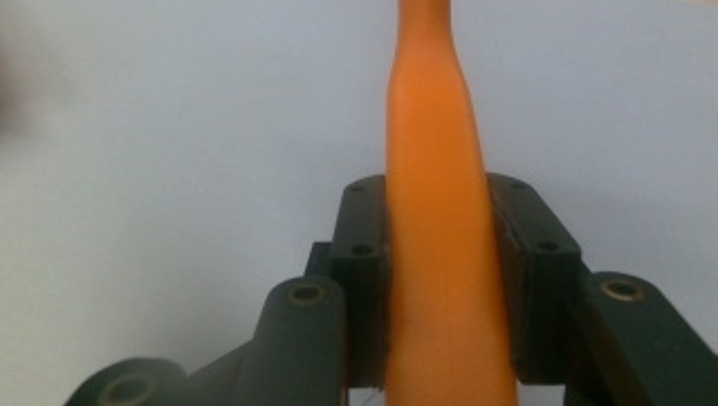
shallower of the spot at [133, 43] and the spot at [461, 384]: the spot at [461, 384]
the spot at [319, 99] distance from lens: 25.8 centimeters
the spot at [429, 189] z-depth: 9.4 centimeters
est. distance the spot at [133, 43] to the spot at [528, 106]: 24.2 centimeters
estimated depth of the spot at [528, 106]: 24.2 centimeters
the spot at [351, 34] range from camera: 29.4 centimeters
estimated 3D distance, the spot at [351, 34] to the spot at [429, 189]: 22.5 centimeters
